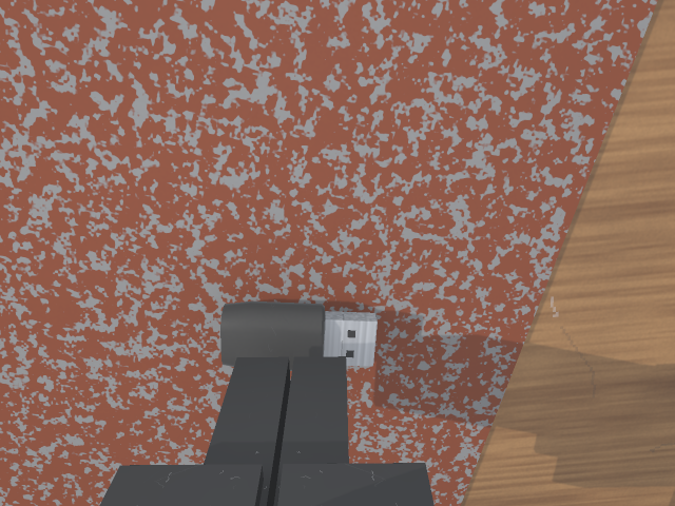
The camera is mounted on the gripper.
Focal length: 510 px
Distance from camera: which is greater, the point at 362,46 or the point at 182,324? Answer: point at 182,324
Let me know the depth of the USB stick at pixel 295,332. In cm, please. Answer: 11.2
Find the real distance, not the image one, between the point at 429,191 and the USB stick at pixel 295,332. In cm, please. Answer: 4.3
Any idea how far the point at 505,210 is from the point at 92,308? In cm, please. Answer: 9.8
Any idea how far the point at 63,308 is from the point at 362,46? In cm, please. Answer: 9.0
What is the depth value of the point at 429,191? In cm, please. Answer: 11.2
